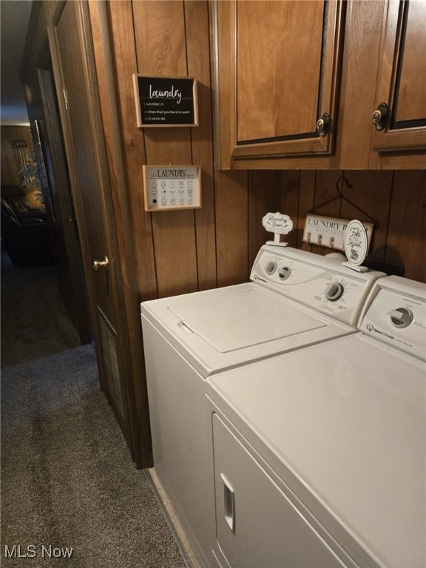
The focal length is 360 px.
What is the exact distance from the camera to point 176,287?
1614mm

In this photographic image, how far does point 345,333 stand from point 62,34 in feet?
5.77

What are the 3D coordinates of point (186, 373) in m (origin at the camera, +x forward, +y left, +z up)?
(1.07, 0.08, -0.26)

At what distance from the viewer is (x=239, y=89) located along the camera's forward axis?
1277 millimetres

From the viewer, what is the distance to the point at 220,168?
153cm

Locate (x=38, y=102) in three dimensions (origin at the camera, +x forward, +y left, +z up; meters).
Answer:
(2.86, 1.37, 1.43)

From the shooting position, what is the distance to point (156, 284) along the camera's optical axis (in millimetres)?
1567

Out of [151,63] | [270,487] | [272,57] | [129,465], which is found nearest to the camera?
[270,487]

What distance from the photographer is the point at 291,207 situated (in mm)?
1670

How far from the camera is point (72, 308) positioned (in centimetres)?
325

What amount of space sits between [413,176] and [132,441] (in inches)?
63.2

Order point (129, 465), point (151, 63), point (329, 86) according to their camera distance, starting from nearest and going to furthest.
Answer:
point (329, 86)
point (151, 63)
point (129, 465)

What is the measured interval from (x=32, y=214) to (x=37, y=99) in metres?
4.11

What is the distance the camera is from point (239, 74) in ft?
4.14

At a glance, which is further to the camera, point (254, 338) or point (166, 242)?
point (166, 242)

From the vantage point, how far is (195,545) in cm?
133

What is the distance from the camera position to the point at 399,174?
118 centimetres

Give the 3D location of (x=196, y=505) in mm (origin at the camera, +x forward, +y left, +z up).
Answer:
(1229, 56, -749)

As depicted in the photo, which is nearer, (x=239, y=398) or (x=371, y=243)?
(x=239, y=398)

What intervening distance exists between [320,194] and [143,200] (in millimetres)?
730

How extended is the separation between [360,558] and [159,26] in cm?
158

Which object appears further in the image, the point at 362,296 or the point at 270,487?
the point at 362,296

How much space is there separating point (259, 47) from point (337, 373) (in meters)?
1.01
